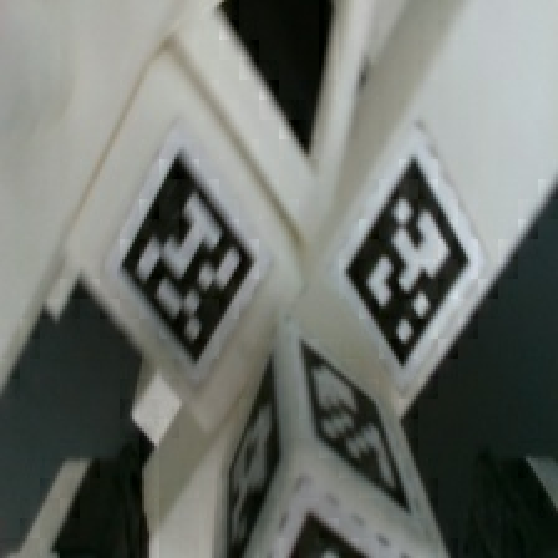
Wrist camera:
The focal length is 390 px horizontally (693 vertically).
The range from the camera to the spot at pixel <459, 125> is 8 centimeters.
Comparing the spot at pixel <247, 449> and the spot at pixel <90, 297>, the more distant object is the spot at pixel <90, 297>.
Between the spot at pixel <58, 387> and the spot at pixel <302, 347>, the one closer to the camera is the spot at pixel <302, 347>.
The spot at pixel <61, 529> has a depth from the camera of 7 centimeters.
